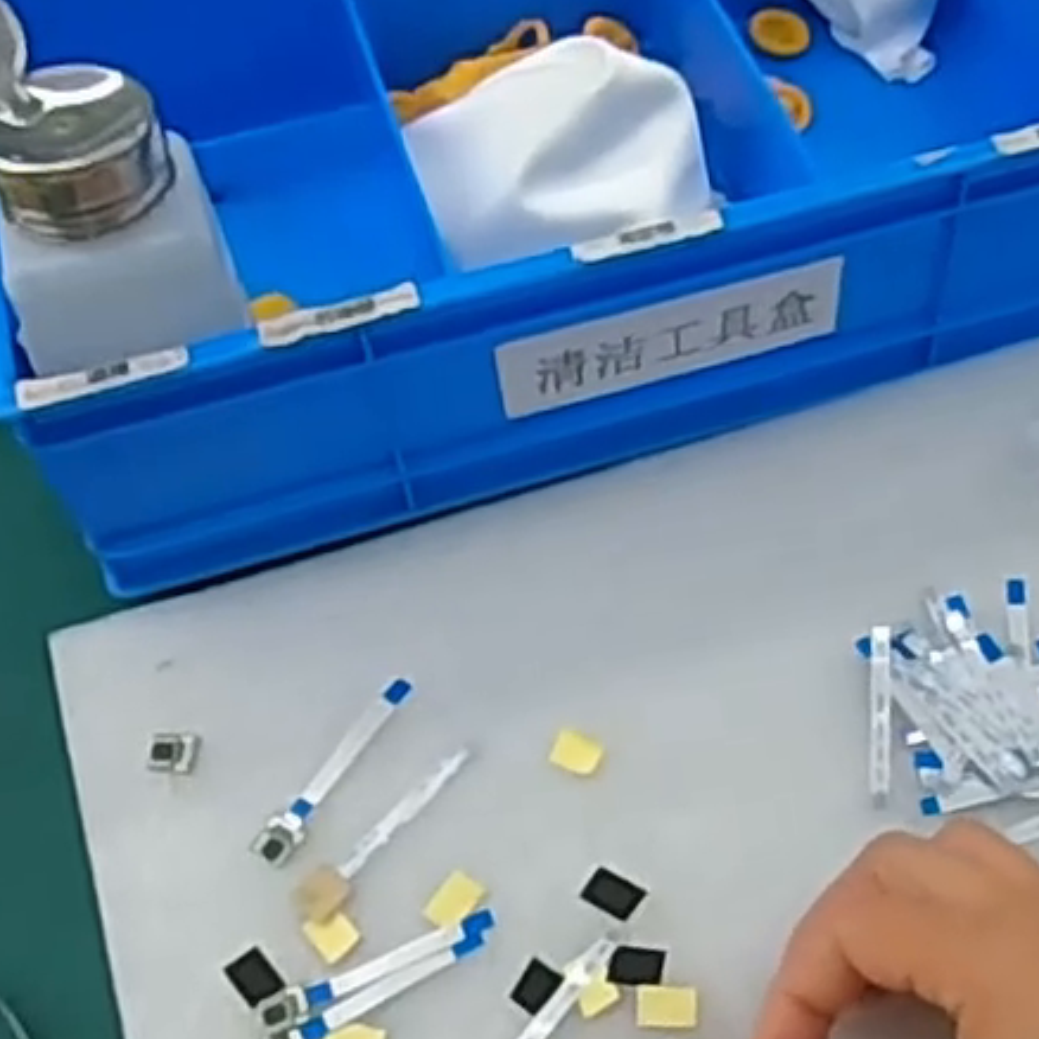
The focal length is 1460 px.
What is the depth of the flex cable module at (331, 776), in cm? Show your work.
Endpoints: (413, 685), (262, 859)
Physical size ≈ 6.2 cm
Size in pixels = √((413 - 262)² + (859 - 685)²) = 230 px
Depth = focal length × physical size / size in pixels = 1460 × 6.2 / 230 = 39.4 cm
